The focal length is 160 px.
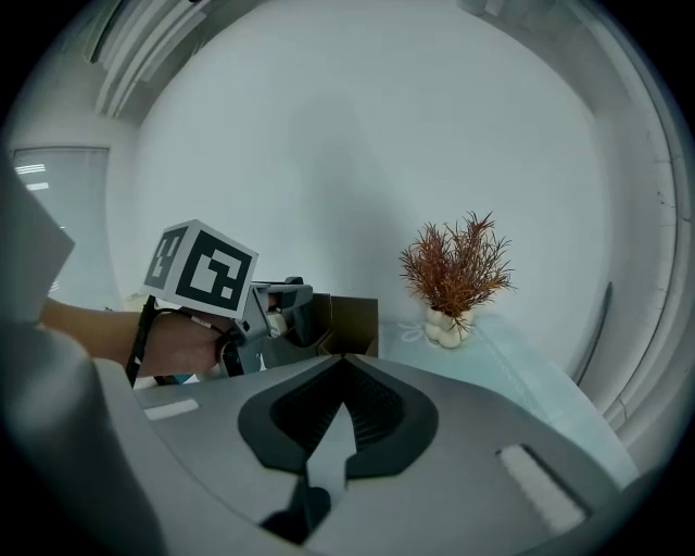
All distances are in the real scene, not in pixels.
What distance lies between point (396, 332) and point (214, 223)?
0.767 metres

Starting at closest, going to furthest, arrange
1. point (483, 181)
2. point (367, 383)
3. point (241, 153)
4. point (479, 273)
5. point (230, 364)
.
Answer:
1. point (367, 383)
2. point (230, 364)
3. point (479, 273)
4. point (483, 181)
5. point (241, 153)

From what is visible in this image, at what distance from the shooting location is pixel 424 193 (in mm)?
361

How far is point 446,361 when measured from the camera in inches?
10.99

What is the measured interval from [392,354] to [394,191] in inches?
15.22

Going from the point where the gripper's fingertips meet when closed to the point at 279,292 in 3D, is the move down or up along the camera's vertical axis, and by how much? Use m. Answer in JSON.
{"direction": "up", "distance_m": 0.034}

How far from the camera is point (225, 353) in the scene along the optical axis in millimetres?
137

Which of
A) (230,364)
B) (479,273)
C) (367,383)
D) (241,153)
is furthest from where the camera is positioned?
(241,153)

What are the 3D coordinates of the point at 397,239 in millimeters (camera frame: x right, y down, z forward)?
(129, -94, 405)

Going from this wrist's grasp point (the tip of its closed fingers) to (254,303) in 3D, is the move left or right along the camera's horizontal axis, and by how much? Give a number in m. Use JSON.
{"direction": "left", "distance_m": 0.084}

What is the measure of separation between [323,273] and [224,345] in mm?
359

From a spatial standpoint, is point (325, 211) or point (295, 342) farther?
point (325, 211)

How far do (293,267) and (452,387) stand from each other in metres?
0.495

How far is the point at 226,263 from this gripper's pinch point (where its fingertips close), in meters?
0.112

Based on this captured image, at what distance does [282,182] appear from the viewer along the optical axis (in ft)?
1.448

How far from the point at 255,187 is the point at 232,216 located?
14.6 centimetres

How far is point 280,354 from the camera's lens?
0.282 metres

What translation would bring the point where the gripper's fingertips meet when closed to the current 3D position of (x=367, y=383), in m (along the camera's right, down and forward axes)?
(0.017, 0.003, -0.030)

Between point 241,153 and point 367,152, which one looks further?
point 241,153

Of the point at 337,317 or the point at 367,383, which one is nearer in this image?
the point at 367,383

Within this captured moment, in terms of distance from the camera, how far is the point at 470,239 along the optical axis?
22.3 centimetres

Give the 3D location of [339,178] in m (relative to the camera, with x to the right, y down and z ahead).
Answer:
(-0.022, -0.261, 0.402)

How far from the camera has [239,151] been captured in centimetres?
44.0

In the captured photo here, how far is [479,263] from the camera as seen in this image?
23.7 centimetres

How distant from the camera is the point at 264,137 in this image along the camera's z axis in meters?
0.411

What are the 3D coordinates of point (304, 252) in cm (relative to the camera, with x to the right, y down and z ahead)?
(-12.7, -7.1, 47.8)

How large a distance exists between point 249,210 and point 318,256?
302 millimetres
